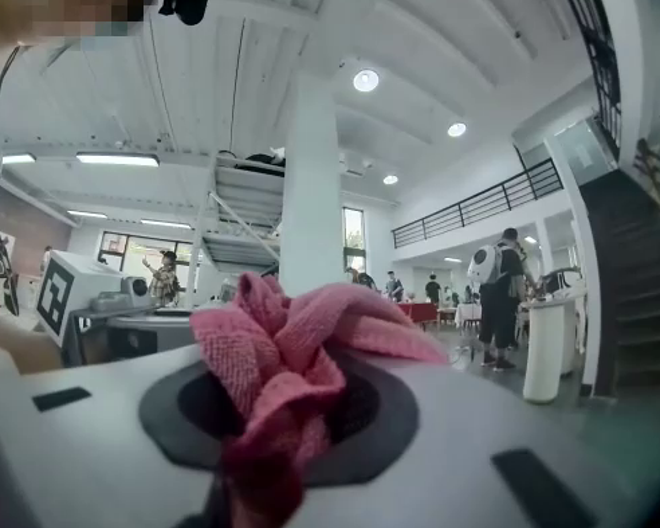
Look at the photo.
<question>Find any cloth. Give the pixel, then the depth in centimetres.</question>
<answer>(285, 368), 8.8 cm</answer>
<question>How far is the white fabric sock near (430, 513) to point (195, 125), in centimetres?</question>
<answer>I'd need a view that shows the white fabric sock, and this one doesn't.</answer>
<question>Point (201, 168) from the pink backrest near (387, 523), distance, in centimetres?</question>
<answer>I don't see a pink backrest.</answer>
